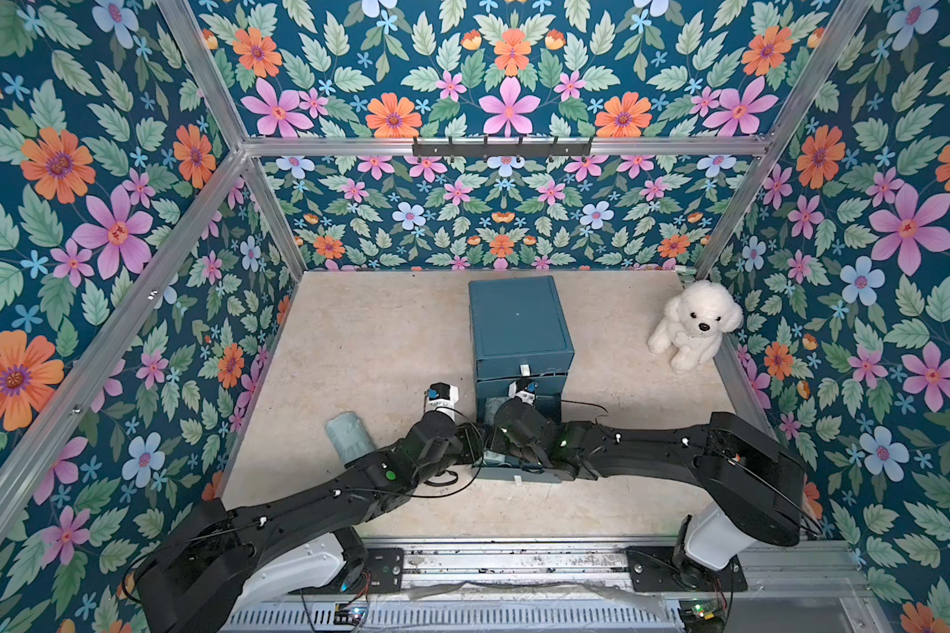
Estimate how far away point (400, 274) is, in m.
1.222
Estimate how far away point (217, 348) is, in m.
0.906
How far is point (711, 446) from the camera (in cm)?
48.9
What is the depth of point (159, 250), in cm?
72.5
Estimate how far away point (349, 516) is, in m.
0.548
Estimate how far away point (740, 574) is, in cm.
74.3
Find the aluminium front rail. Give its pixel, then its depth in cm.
(600, 586), 73.8 cm
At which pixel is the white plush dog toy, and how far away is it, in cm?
(696, 321), 90.7 cm
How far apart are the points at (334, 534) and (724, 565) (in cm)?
58.8
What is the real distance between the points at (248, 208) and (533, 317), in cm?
74.2
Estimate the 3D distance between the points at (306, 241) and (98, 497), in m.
0.735
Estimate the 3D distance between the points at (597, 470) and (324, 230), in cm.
92.6
